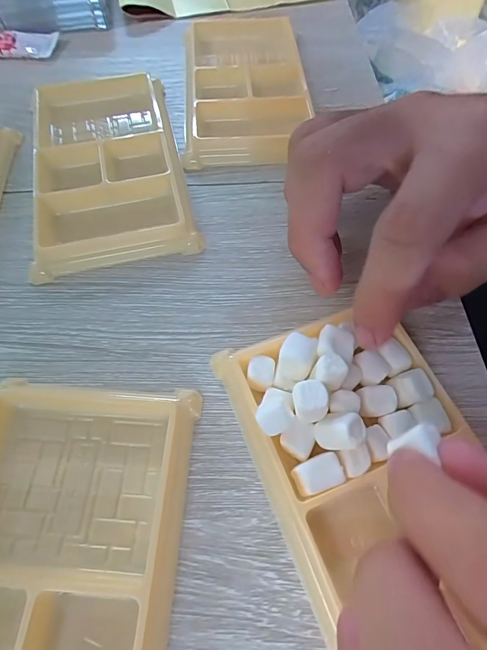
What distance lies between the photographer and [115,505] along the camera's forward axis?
132mm

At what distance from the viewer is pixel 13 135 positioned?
0.216 m

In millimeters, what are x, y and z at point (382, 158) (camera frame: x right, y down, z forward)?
(46, -55, 124)

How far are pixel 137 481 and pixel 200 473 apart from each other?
0.023 m

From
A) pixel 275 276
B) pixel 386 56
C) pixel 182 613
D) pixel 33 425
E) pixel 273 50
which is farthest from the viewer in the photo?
pixel 386 56

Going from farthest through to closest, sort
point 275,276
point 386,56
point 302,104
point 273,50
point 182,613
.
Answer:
1. point 386,56
2. point 273,50
3. point 302,104
4. point 275,276
5. point 182,613

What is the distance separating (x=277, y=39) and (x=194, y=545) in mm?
305

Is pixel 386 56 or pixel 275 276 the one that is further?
pixel 386 56

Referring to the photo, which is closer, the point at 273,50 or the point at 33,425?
the point at 33,425

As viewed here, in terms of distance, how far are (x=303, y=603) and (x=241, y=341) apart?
9.3 cm

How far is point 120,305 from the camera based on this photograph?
0.553 feet

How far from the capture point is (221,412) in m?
0.147

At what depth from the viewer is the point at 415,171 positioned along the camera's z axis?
0.389 ft

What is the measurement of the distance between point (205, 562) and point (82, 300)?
0.117 m

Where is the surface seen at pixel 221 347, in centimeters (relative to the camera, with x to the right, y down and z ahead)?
(-0.9, 1.0, 15.9)

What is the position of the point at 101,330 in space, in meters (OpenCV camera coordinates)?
(-0.061, 0.003, 0.163)

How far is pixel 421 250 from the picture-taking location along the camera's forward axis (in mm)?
110

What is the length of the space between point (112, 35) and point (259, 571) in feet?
1.144

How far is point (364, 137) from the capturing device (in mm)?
121

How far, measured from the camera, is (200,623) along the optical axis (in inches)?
4.61

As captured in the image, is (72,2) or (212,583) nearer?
(212,583)

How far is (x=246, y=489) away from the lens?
0.135m

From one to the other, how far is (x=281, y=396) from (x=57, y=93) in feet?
0.744
